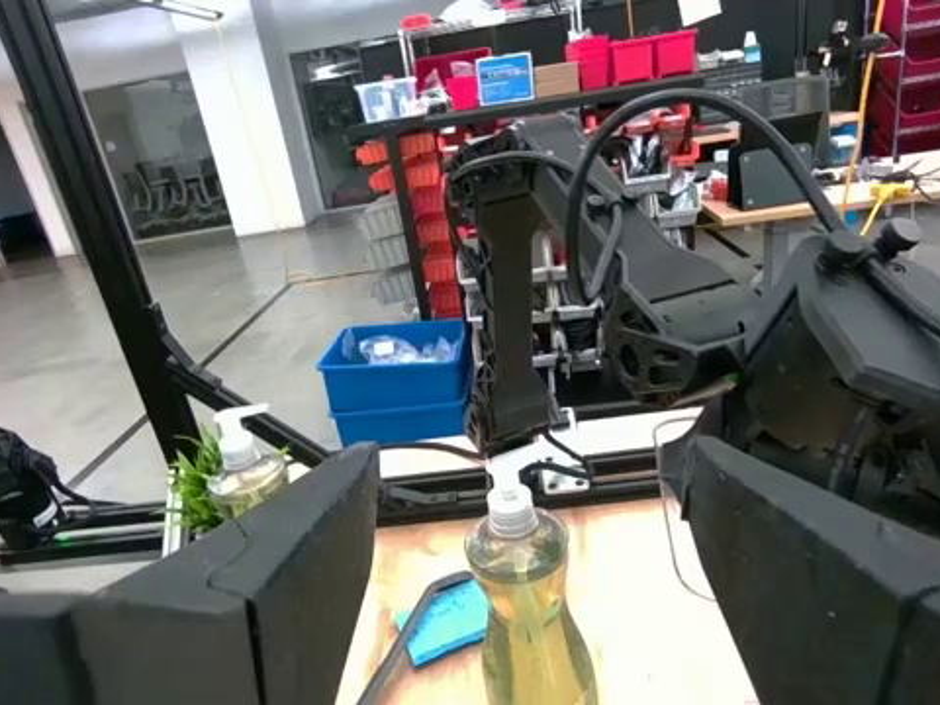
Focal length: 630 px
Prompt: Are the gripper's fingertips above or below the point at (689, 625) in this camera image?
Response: above

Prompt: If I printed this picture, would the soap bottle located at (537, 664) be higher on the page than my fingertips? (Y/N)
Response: N

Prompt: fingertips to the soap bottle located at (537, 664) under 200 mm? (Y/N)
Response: N

